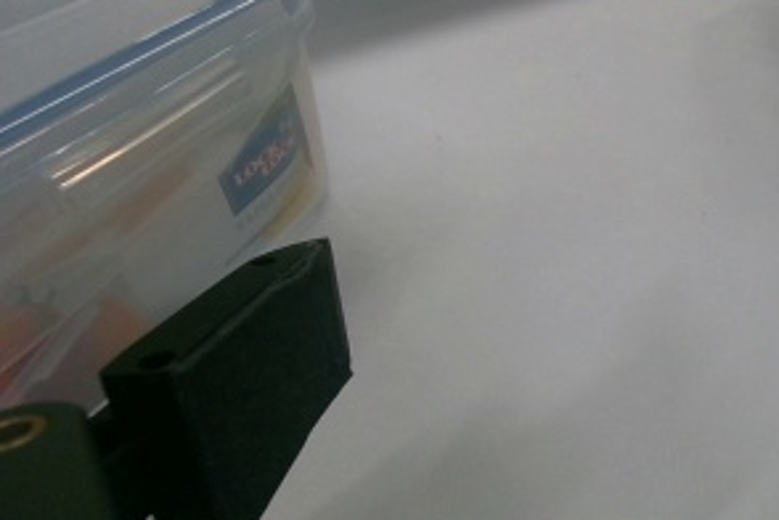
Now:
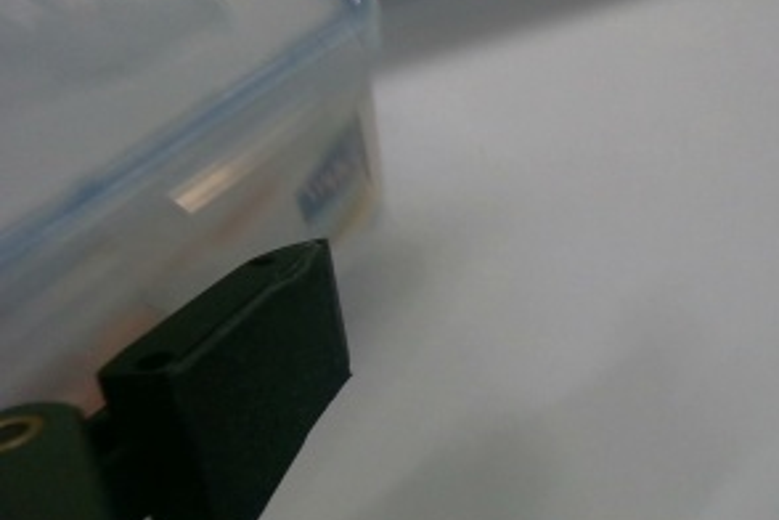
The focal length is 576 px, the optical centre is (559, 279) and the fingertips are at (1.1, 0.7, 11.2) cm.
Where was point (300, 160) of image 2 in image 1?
[221, 138]
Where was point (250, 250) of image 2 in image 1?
[165, 242]
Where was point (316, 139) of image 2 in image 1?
[240, 115]
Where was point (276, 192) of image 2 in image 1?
[192, 174]
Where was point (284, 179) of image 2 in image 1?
[202, 159]
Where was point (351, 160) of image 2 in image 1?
[283, 142]
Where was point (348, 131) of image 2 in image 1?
[279, 108]
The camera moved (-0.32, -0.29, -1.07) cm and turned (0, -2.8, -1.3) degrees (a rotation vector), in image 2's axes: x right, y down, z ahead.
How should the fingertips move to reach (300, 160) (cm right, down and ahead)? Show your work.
In image 1: (221, 138)
Lens distortion: small
Corrected for the turn = (221, 138) rotated by (0, 2.8, 1.3) degrees = (261, 135)
Disparity in x = 261 - 300 = -39 px
Pixels from centre = 261 - 559 = -298 px
Depth = (focal length * move right - pixels from centre * move ahead) / disparity = (576 * (-0.32) - (-298) * (-1.07)) / (-39) = (-184.32 - 318.86) / (-39) = -503.18 / (-39) = 12.9 cm
Right of the camera = (x - centre x) * depth / focal length = (300 - 559) * 12.9 / 576 = -5.8 cm
Down from the camera = (y - centre y) * depth / focal length = (160 - 279) * 12.9 / 576 = -2.7 cm
Offset = (right, down, depth) - fingertips = (-5.8, -2.7, 12.9) - (1.1, 0.7, 11.2) = (-6.9, -3.4, 1.7) cm
Between the fingers? no
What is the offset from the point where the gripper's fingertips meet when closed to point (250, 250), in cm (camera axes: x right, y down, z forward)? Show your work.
In image 1: (165, 242)
Lens distortion: small
Corrected for the turn = (165, 242) rotated by (0, 2.8, 1.3) degrees = (206, 235)
Disparity in x = 206 - 250 = -44 px
Pixels from centre = 206 - 559 = -353 px
Depth = (focal length * move right - pixels from centre * move ahead) / disparity = (576 * (-0.32) - (-353) * (-1.07)) / (-44) = (-184.32 - 377.71) / (-44) = -562.03 / (-44) = 12.8 cm
Right of the camera = (x - centre x) * depth / focal length = (250 - 559) * 12.8 / 576 = -6.9 cm
Down from the camera = (y - centre y) * depth / focal length = (250 - 279) * 12.8 / 576 = -0.6 cm
Offset = (right, down, depth) - fingertips = (-6.9, -0.6, 12.8) - (1.1, 0.7, 11.2) = (-8.0, -1.3, 1.6) cm
Between the fingers? no
